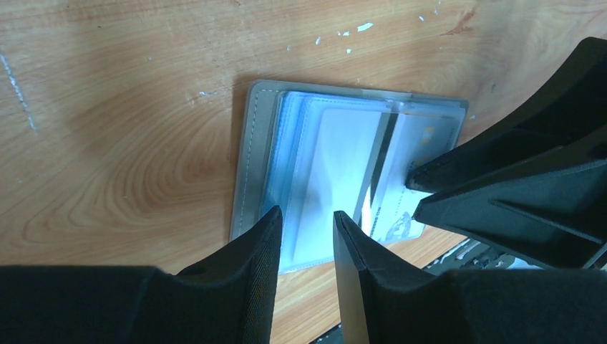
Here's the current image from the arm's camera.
Q: camera to pixel <150, 216> distance pls
A: Looks like 12.8 cm.
Q: Could you estimate how far pixel <117, 111> is from the camera?
A: I'd say 10.6 cm.
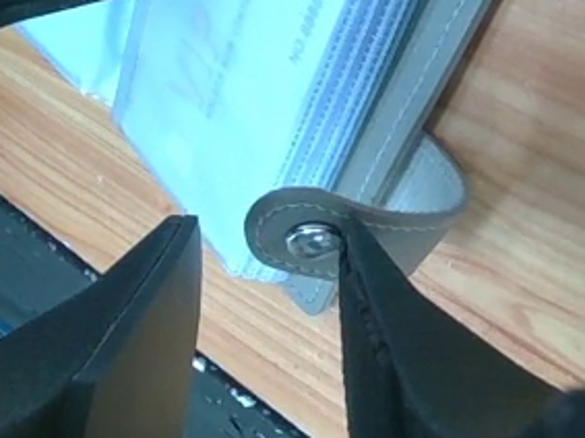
Q: camera to pixel <331, 172> distance pls
A: Looks like 17.7 cm.
Q: Could you estimate how far pixel <565, 350> is from the camera?
A: I'd say 17.0 cm.
